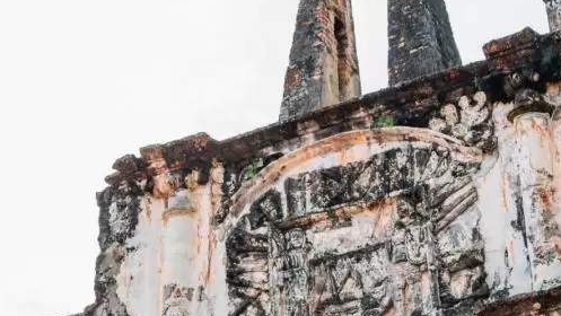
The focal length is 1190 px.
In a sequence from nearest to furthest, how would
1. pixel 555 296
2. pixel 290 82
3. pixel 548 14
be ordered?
pixel 555 296 < pixel 548 14 < pixel 290 82

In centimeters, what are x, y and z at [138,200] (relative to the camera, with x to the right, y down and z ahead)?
(-99, 29, 822)

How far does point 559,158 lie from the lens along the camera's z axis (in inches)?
262

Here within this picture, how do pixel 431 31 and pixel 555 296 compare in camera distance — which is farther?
pixel 431 31

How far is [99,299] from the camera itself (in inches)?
318

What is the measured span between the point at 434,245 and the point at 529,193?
2.16 feet

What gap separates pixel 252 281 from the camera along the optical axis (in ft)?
24.4

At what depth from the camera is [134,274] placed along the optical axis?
795cm

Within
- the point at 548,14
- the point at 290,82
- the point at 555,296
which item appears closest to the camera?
the point at 555,296

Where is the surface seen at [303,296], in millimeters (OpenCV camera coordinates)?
(136, 834, 7187)

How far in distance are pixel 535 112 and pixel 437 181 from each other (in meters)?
0.71

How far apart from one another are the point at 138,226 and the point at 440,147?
223 cm

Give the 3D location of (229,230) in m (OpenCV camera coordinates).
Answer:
(-0.33, 0.47, 7.72)

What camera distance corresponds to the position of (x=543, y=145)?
21.9ft

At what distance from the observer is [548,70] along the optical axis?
6.89 m

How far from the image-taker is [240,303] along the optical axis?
24.3 feet

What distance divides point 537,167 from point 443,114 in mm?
814

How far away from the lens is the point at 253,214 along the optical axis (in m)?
7.66

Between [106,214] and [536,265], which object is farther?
[106,214]

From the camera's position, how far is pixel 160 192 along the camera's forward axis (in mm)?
8123

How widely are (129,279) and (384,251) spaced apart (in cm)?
190

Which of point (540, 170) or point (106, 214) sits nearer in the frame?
point (540, 170)

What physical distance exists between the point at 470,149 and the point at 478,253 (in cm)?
65
